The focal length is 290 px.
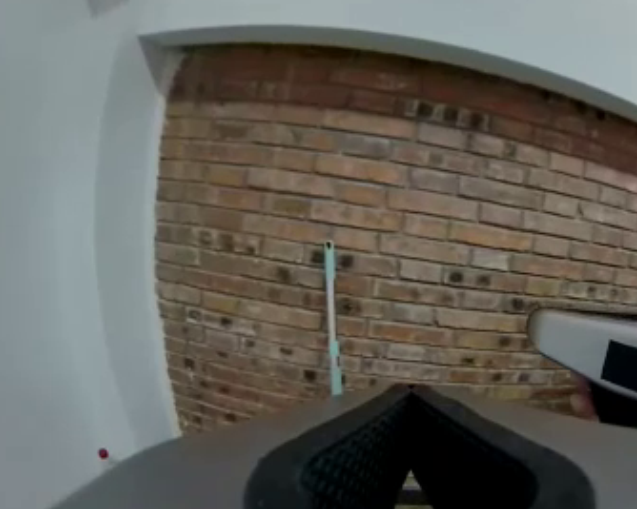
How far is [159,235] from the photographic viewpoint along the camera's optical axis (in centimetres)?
85.1

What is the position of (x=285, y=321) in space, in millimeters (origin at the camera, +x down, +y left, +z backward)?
(181, 94, -802)

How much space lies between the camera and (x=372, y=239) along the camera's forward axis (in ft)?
2.324

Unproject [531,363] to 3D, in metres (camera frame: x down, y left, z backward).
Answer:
(0.335, -0.601, -0.661)

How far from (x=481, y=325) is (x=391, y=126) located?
0.577 metres

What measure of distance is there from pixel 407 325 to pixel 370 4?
2.500 feet

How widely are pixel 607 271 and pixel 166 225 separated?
130.0 cm

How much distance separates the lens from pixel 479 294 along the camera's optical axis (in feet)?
2.186

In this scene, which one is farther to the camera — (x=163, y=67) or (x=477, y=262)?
(x=163, y=67)

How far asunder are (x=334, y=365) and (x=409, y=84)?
72.2 centimetres

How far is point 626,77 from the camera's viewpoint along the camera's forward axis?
1.115ft

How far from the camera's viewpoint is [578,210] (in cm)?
56.2

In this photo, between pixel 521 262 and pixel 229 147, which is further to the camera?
pixel 229 147

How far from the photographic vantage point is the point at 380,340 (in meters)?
0.750

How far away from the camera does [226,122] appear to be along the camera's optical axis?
749 millimetres

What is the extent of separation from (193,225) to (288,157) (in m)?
0.330

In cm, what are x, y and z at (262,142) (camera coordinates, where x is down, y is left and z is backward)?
(-28.6, 15.3, -73.4)

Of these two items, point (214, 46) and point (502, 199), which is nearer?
point (502, 199)

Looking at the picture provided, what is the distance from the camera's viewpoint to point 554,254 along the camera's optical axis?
599mm

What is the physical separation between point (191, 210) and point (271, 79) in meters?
0.410

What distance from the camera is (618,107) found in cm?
40.6
